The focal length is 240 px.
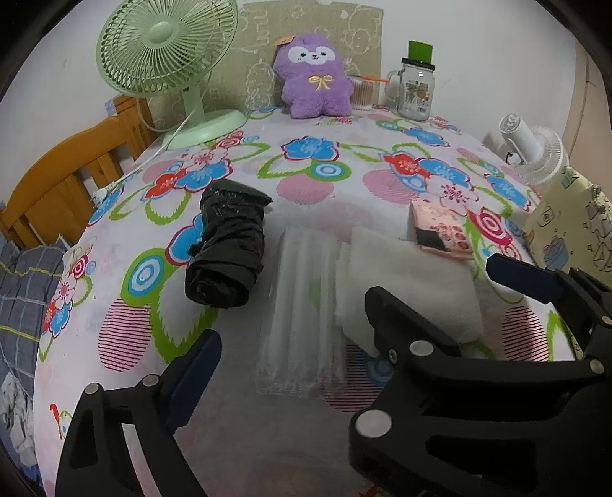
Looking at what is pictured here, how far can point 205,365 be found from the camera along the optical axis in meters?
0.085

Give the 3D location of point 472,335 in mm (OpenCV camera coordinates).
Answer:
(93, 38, 106)

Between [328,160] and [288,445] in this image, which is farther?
[328,160]

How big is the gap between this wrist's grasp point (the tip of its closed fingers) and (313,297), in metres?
0.018

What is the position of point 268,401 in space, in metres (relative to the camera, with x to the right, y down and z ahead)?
(-0.020, 0.068, 0.103)

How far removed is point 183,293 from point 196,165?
0.203m

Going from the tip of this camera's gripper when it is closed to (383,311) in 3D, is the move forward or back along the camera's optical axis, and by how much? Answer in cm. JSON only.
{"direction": "back", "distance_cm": 4.1}

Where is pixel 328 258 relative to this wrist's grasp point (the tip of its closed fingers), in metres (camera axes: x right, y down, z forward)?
(0.013, -0.040, 0.015)

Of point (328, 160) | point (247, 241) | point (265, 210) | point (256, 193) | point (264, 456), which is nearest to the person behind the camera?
point (264, 456)

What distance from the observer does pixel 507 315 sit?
123 millimetres

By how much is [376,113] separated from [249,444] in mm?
542

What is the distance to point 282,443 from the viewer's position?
8.9cm

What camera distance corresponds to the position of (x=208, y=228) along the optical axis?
0.148 meters

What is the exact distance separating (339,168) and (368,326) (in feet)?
0.604

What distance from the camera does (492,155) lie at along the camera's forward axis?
312mm

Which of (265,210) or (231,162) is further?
(231,162)

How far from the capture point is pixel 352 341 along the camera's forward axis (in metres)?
0.122

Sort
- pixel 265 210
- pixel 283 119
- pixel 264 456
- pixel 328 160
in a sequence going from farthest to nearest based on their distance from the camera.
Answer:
pixel 283 119
pixel 328 160
pixel 265 210
pixel 264 456

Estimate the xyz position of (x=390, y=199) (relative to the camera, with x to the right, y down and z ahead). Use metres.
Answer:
(0.075, -0.062, 0.201)

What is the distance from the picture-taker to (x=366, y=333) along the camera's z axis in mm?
113

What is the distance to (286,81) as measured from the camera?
335mm

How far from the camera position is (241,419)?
9.7cm

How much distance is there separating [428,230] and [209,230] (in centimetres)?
14.8

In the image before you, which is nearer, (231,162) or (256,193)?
(256,193)

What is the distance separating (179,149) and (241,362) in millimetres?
366

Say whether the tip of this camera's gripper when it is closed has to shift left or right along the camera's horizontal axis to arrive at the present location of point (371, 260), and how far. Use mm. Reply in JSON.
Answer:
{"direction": "right", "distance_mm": 35}

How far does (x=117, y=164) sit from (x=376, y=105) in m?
0.678
